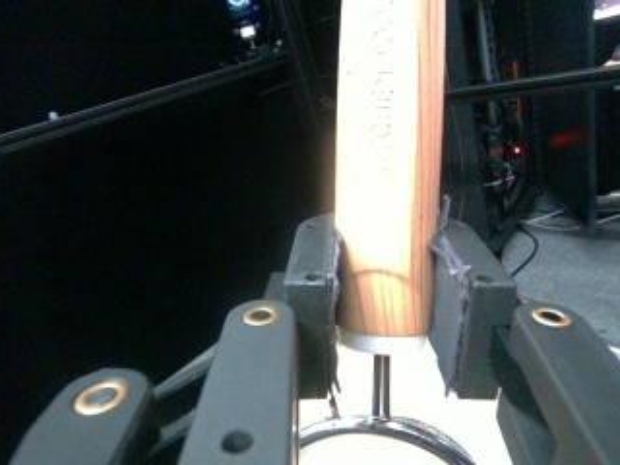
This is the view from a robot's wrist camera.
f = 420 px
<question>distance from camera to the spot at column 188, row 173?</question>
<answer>Roughly 1.30 m.</answer>
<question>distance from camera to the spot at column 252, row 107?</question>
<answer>Roughly 1.43 m.</answer>
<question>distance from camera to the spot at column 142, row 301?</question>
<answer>Roughly 1.23 m.</answer>
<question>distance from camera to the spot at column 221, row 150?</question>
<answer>Roughly 1.37 m.</answer>
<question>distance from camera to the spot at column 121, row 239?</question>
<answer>Roughly 1.17 m.</answer>
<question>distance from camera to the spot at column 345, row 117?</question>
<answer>Roughly 0.09 m.</answer>
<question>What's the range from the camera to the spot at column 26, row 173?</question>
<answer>1.00 m.</answer>
